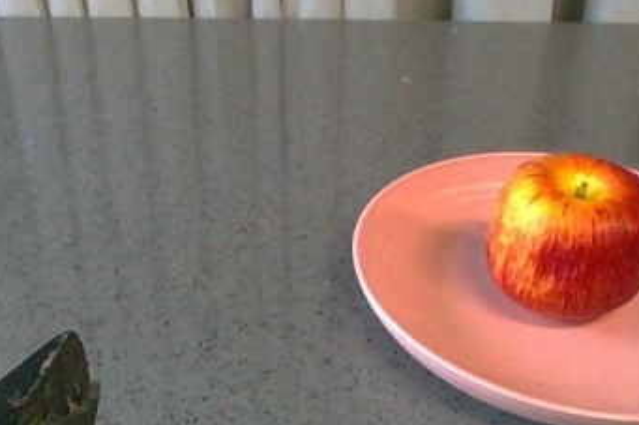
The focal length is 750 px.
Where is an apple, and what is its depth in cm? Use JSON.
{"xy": [574, 225], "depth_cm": 29.5}
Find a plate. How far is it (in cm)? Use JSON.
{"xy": [628, 371], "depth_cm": 30.2}
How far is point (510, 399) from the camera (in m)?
0.26
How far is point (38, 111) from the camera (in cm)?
54.7
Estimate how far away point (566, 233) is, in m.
0.29
